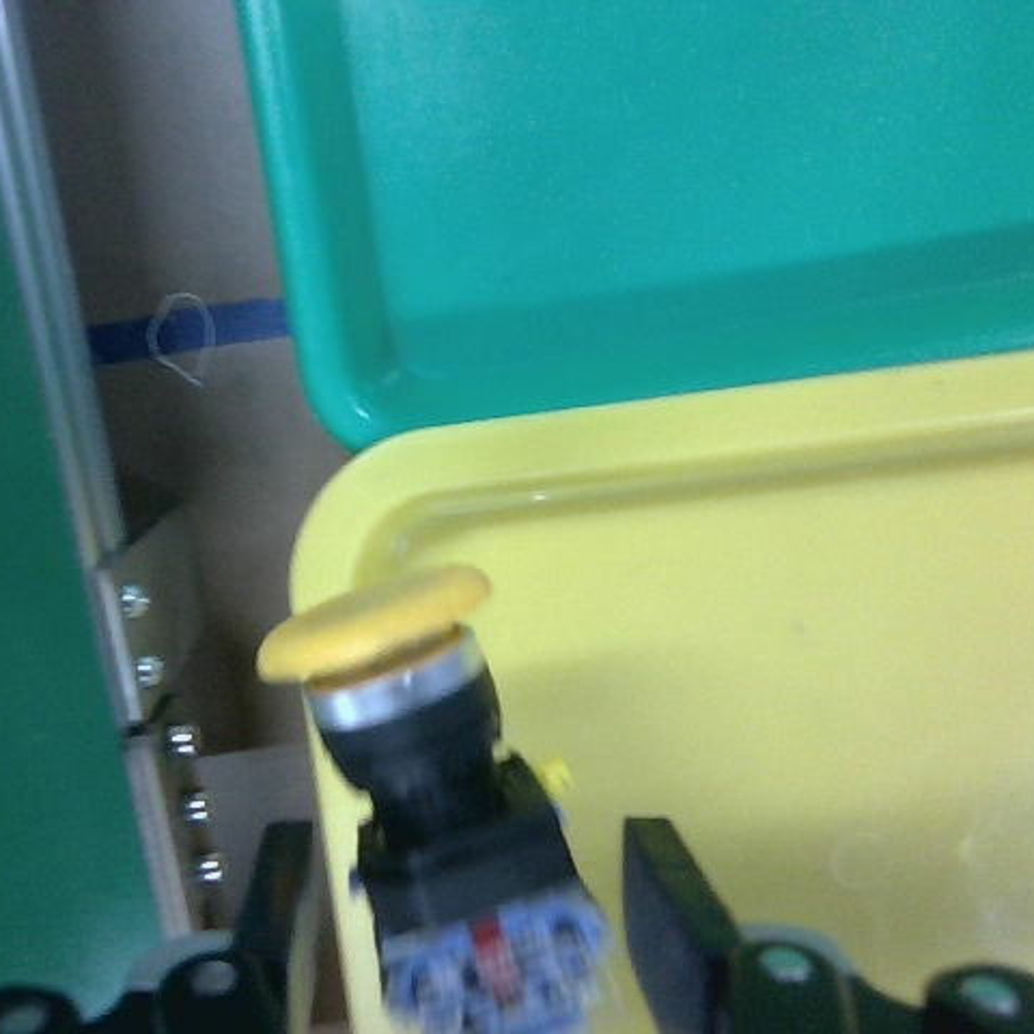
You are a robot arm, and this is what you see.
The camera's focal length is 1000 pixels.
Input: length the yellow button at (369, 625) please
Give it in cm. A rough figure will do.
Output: About 4 centimetres
